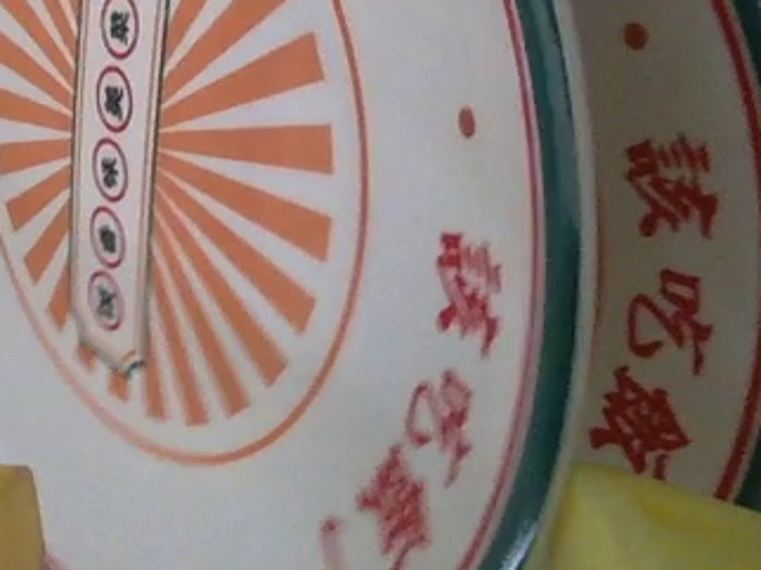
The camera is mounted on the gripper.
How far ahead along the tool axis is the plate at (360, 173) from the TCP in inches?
0.9
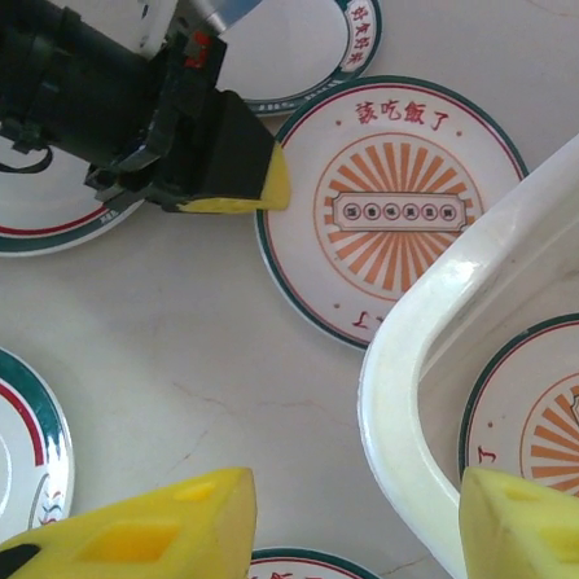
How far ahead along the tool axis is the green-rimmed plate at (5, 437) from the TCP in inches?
6.0
